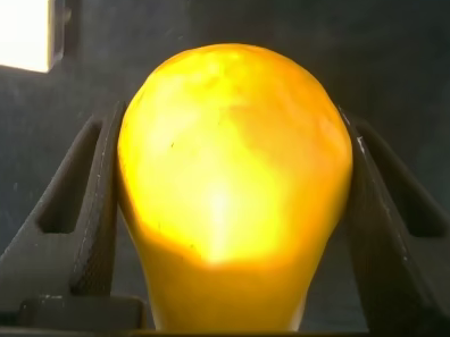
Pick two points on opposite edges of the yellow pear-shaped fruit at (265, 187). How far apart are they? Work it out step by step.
True span: about 6.2 cm
Edges: (122, 187), (348, 187)
Apparent span = 348 - 122 = 226 px
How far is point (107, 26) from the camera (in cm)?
15.5
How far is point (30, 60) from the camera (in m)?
0.145
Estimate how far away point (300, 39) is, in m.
0.156
